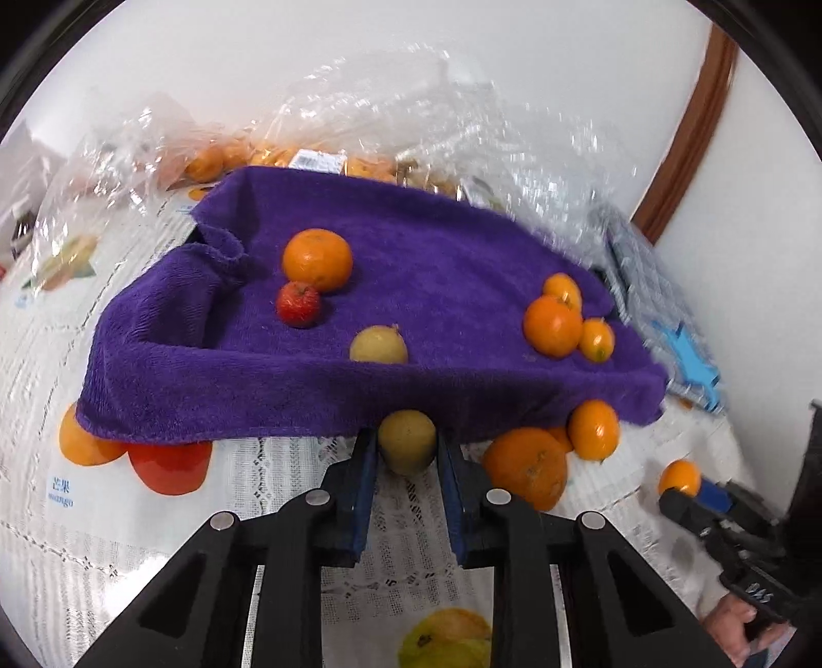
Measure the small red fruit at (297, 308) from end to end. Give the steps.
True size ≈ 2.1 cm
Endpoints: (294, 327), (302, 283)
Size in pixels = √((302 - 294)² + (327 - 283)²) = 45 px
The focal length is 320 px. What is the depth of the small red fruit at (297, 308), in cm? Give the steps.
Depth = focal length · true size / size in pixels = 320 · 2.1 / 45 = 14.9 cm
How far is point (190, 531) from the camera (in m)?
0.080
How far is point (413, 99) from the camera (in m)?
0.275
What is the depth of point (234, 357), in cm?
9.5
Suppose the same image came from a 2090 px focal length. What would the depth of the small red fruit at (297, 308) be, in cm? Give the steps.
Depth = focal length · true size / size in pixels = 2090 · 2.1 / 45 = 97.5 cm
